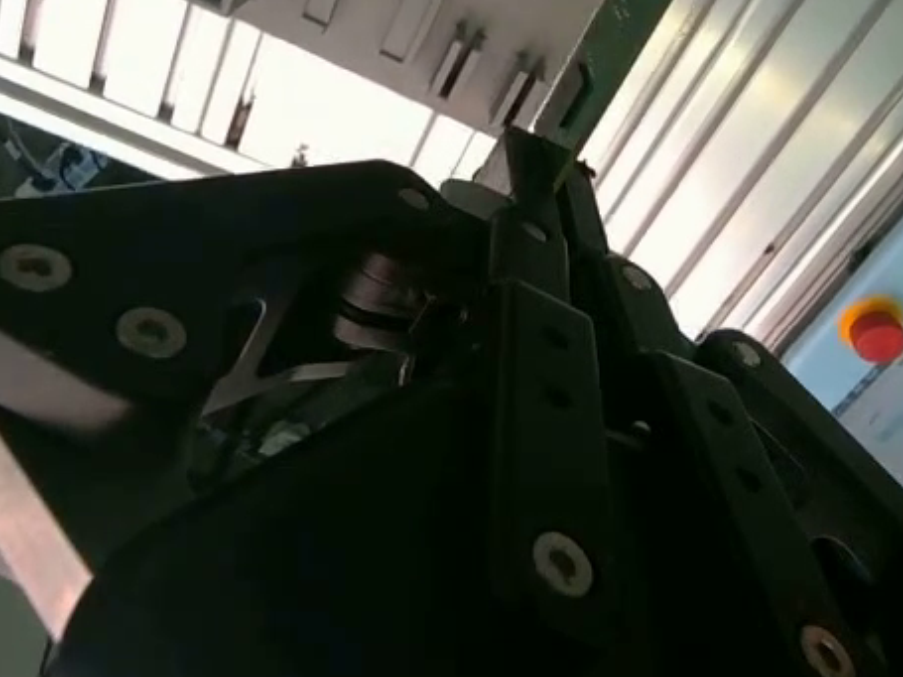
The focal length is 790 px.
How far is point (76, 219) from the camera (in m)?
0.083
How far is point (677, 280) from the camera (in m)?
0.492
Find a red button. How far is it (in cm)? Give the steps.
Pixel: (878, 338)
Edge pixels: (858, 318), (898, 357)
Apparent size = sqrt((898 - 858)^2 + (357 - 318)^2) = 56 px
Actual size: about 3.0 cm
Distance = focal length * actual size / apparent size = 790 * 3.0 / 56 = 42.3 cm
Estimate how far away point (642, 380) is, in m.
0.105
